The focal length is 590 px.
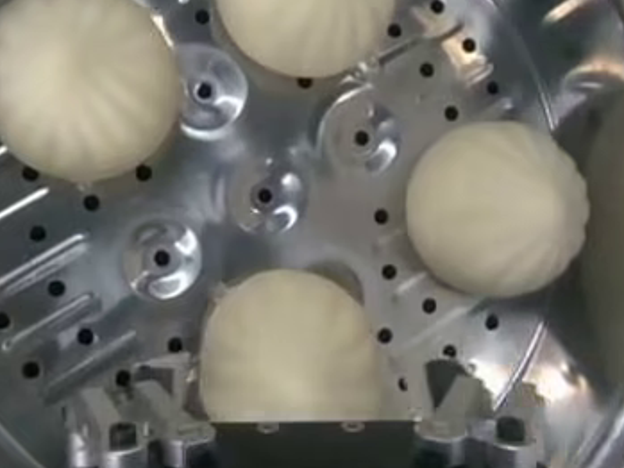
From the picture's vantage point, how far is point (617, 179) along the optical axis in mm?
242

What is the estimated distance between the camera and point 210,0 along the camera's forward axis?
0.25 meters

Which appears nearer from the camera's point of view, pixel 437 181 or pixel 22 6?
pixel 22 6

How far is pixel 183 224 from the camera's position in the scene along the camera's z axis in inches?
9.59

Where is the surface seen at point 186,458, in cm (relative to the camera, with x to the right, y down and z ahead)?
(-3.1, 5.6, 14.4)

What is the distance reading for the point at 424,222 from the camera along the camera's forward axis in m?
0.24

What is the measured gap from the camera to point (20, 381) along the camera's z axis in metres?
0.23

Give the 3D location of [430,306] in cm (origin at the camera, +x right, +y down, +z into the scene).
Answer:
(5.1, 3.2, 26.3)

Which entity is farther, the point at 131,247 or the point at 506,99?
the point at 506,99

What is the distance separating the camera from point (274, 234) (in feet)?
0.83

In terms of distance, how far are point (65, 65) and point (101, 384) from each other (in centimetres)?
12.5

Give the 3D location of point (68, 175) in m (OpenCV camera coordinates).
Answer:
(-0.093, -0.022, 0.219)

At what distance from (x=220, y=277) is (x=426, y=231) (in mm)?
87

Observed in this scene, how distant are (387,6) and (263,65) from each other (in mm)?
56

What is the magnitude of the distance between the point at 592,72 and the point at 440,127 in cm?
6.3

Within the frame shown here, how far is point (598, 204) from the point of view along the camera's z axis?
0.25 m

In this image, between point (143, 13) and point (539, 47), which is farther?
point (539, 47)

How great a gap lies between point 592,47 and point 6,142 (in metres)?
0.23

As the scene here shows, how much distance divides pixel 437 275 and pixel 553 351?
61 millimetres

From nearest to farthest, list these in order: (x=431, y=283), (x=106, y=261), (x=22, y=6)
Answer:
(x=22, y=6) → (x=106, y=261) → (x=431, y=283)

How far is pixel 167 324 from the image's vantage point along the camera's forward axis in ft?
0.79

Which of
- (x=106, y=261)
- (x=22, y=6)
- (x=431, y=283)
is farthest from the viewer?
(x=431, y=283)

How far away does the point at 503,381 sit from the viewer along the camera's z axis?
0.886 ft
